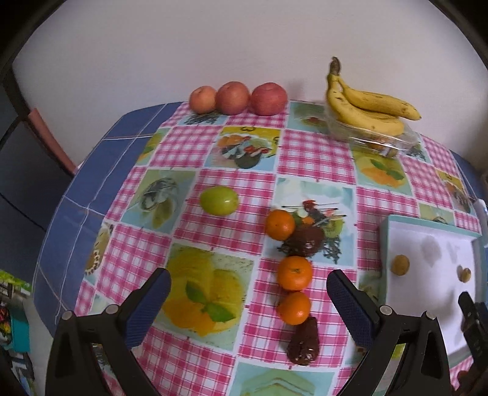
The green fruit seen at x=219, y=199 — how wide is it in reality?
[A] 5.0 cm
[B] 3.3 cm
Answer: [A]
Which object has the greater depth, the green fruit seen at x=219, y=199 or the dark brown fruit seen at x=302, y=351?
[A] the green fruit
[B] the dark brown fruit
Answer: [A]
